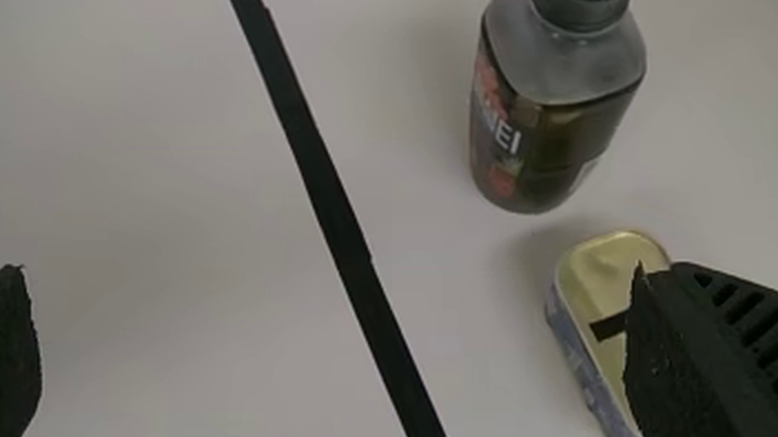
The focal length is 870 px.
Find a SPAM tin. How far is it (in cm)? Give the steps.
Pixel: (592, 289)
Opposite edges: (593, 413), (612, 232)
Size in the image = sqrt((612 - 593)**2 + (413 - 232)**2) = 182 px
Real size ~ 8.8 cm
Depth = focal length * real size / size in the image = 870 * 8.8 / 182 = 42.1 cm
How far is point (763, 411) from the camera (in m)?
0.083
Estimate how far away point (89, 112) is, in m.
0.501
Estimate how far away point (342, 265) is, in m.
0.463
